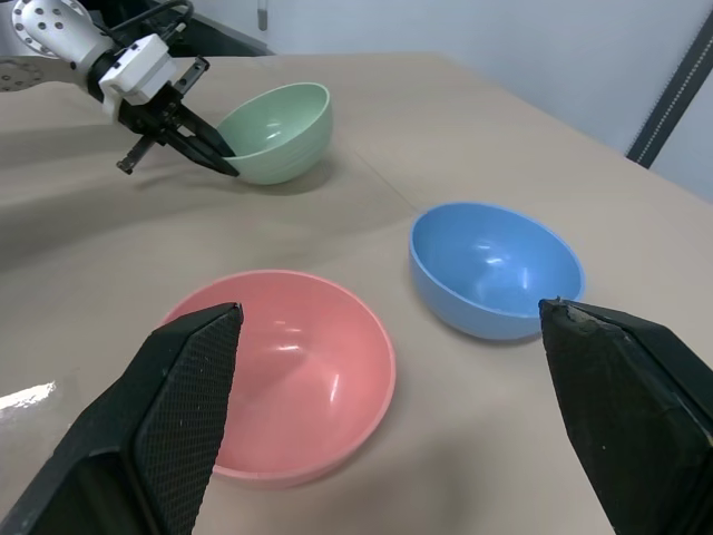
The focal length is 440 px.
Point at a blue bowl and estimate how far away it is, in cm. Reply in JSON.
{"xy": [486, 262], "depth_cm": 37.2}
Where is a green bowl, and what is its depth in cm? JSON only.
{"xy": [275, 128], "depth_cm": 46.4}
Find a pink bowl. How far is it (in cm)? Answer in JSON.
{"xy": [315, 365], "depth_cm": 28.4}
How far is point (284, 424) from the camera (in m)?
0.251
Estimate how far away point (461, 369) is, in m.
0.305
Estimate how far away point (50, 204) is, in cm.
37.7
